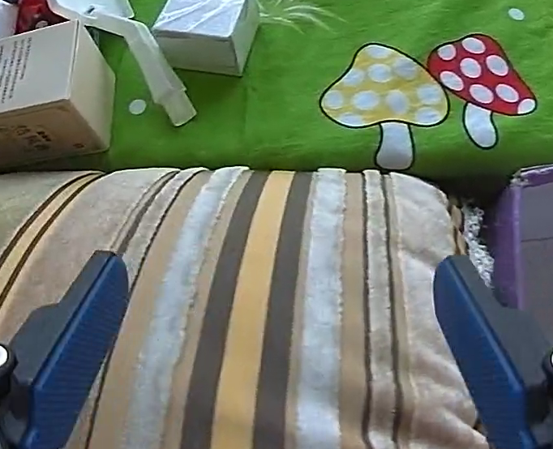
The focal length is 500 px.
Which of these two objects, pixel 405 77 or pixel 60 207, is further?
pixel 405 77

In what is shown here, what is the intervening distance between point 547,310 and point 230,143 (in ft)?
0.754

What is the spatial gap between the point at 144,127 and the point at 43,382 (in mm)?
199

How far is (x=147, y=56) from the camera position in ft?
0.798

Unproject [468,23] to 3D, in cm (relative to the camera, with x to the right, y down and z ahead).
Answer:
(11.3, -11.3, 25.8)

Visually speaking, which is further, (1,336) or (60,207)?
(60,207)

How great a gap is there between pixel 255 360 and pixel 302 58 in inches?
7.00

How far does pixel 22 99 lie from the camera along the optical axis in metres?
0.207

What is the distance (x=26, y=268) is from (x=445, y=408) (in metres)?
0.144

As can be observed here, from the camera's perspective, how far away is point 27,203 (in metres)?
0.195

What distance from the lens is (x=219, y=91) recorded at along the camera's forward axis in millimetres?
257

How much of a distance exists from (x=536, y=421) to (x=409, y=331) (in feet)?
0.278

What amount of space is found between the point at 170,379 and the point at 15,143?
0.540 ft

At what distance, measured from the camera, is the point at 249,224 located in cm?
18.0

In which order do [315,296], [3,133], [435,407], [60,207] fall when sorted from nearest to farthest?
1. [435,407]
2. [315,296]
3. [60,207]
4. [3,133]

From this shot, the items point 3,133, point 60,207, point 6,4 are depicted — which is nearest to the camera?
point 60,207

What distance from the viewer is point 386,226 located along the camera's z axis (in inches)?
7.47

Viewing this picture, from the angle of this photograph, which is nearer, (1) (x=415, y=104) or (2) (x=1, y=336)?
(2) (x=1, y=336)

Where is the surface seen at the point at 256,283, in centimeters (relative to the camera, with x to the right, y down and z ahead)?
(-0.6, 1.9, 15.8)

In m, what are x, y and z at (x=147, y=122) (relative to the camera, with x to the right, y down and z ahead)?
(-0.069, -0.053, 0.256)

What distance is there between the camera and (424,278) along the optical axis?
0.570 ft

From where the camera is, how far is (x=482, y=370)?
8.4cm

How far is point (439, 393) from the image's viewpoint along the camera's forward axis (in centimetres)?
13.9
